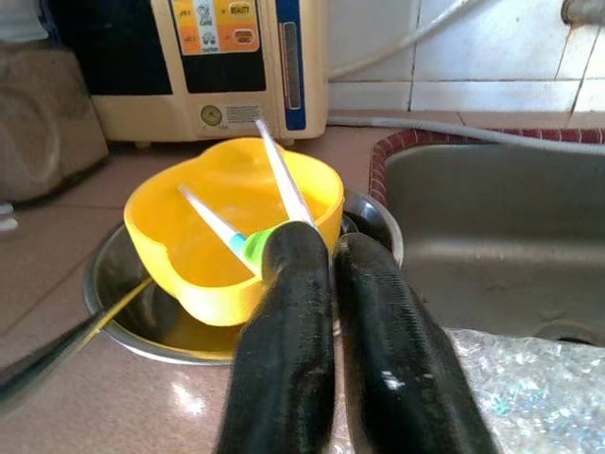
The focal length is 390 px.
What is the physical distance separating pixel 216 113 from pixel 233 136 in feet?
0.085

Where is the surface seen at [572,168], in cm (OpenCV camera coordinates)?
(28.3, -6.0, 39.2)

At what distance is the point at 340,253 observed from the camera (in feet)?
0.308

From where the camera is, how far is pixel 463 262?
453 mm

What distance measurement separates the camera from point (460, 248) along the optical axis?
0.456 m

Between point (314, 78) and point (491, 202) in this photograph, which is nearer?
point (314, 78)

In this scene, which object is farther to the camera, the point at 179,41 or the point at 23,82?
the point at 179,41

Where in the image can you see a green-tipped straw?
(281, 172)

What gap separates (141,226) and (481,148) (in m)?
0.355

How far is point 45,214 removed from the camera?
29.9cm

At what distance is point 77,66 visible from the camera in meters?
0.321

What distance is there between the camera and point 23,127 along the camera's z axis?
28.0cm

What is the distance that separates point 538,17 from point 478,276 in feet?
0.960

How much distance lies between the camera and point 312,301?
2.70 inches

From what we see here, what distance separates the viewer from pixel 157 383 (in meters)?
0.168

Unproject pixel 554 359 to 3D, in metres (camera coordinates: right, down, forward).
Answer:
(0.085, 0.045, 0.127)

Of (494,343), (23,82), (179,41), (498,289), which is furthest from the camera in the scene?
(498,289)

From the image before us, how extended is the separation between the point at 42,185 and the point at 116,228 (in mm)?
135
